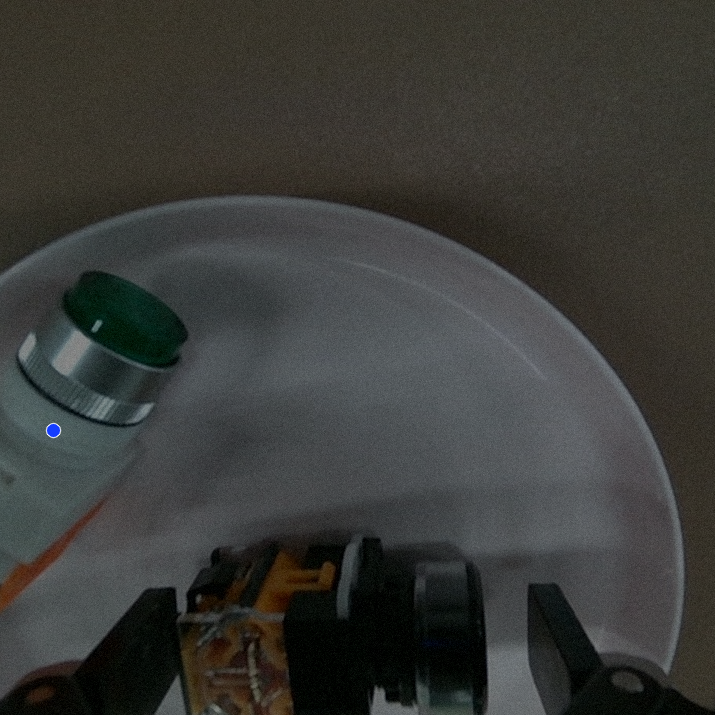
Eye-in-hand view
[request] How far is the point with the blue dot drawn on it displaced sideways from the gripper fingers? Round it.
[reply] Should be 5 cm to the left.
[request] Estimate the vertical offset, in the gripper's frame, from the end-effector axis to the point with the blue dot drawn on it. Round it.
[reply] Jog 6 cm up.
